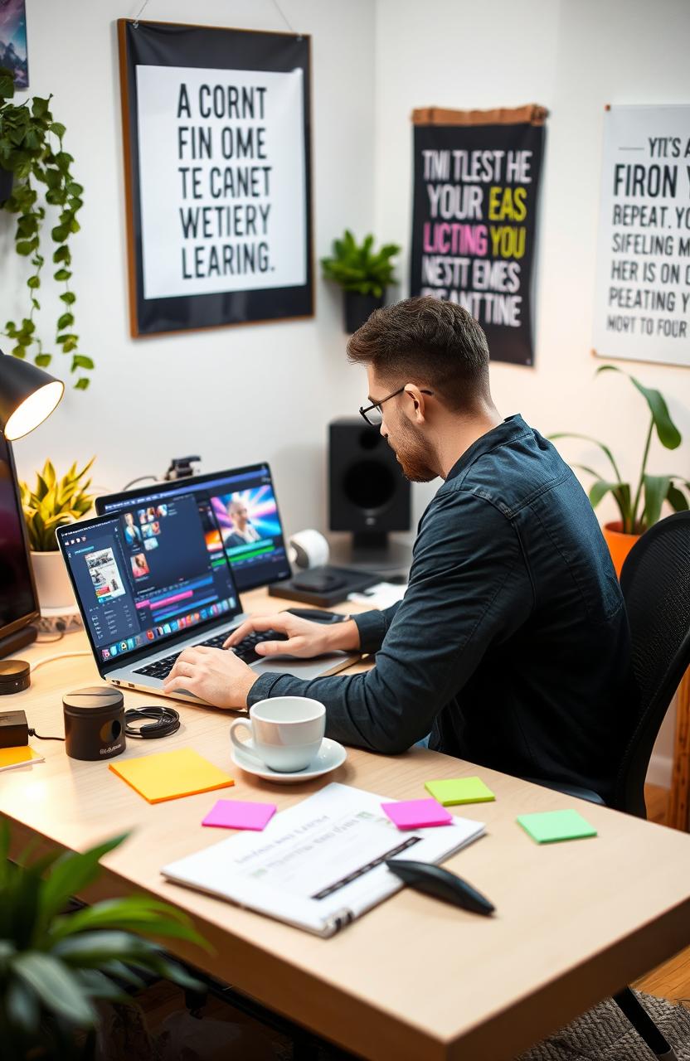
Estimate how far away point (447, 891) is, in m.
1.425
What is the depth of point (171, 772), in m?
1.766
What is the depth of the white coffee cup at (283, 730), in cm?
172.8
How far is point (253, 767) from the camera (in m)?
1.755
